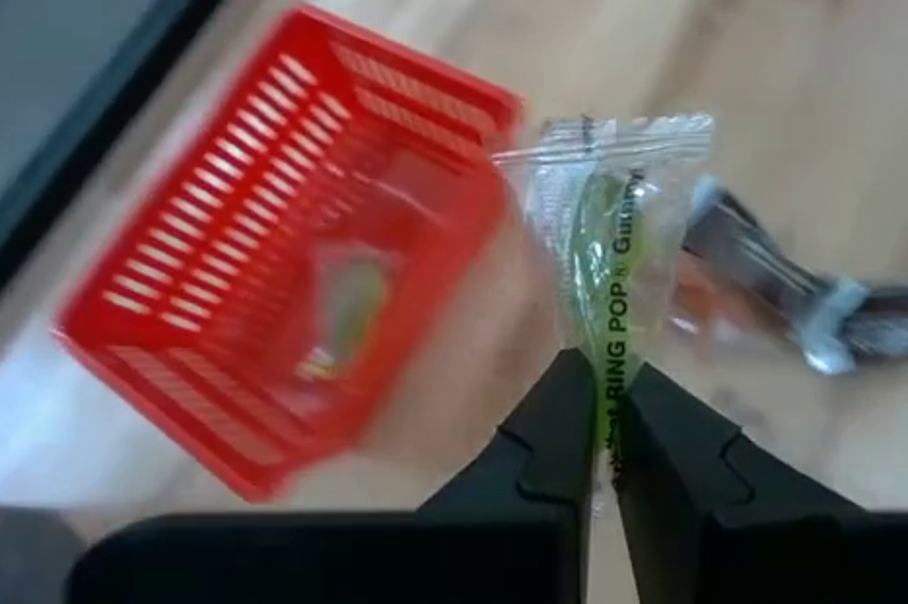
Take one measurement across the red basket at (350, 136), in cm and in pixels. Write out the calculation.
Physical span ≈ 15.0 cm
Edge pixels: (166, 429), (444, 65)
Span in pixels = √((444 - 166)² + (429 - 65)²) = 458 px
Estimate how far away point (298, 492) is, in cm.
24.1
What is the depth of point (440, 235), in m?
0.21
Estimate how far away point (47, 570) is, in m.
0.23
